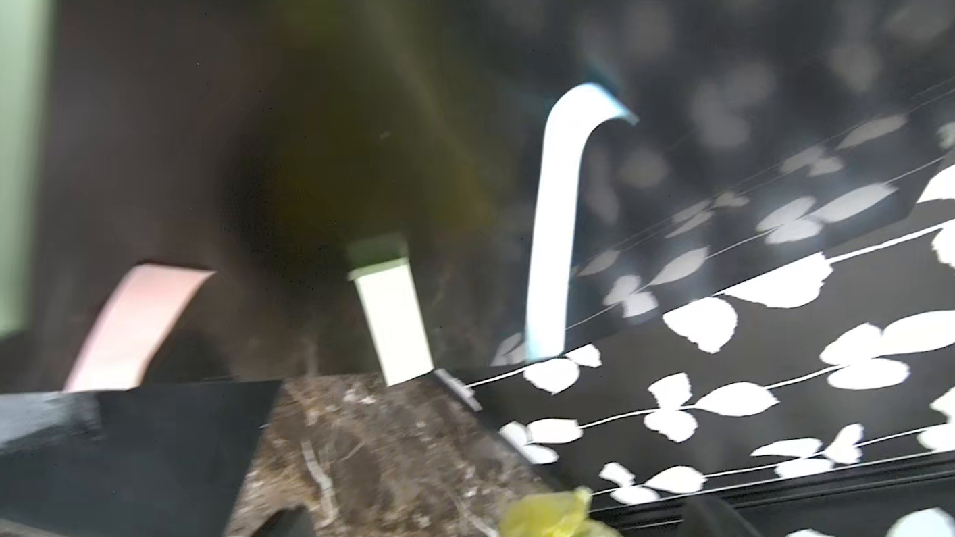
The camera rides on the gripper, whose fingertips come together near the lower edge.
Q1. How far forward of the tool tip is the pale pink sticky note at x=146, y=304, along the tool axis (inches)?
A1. Looks like 2.7 in.

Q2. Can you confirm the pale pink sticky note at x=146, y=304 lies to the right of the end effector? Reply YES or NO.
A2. NO.

